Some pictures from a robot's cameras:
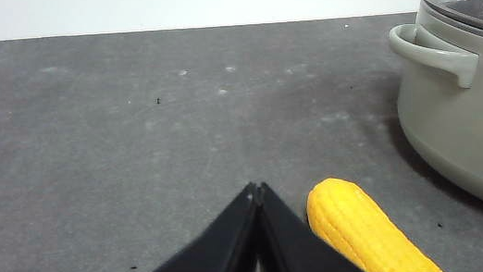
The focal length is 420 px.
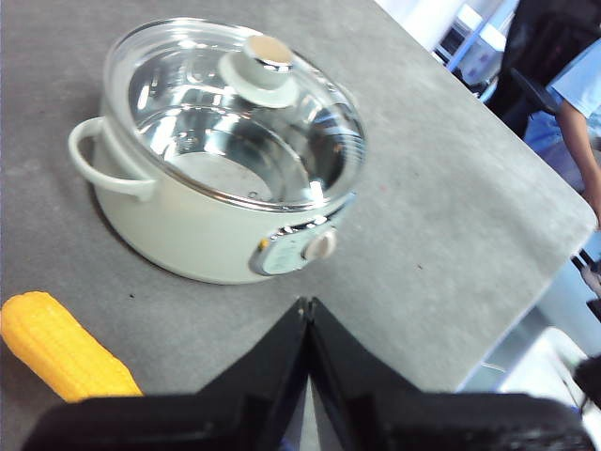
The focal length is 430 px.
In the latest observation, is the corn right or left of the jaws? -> Left.
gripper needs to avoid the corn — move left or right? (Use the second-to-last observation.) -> Left.
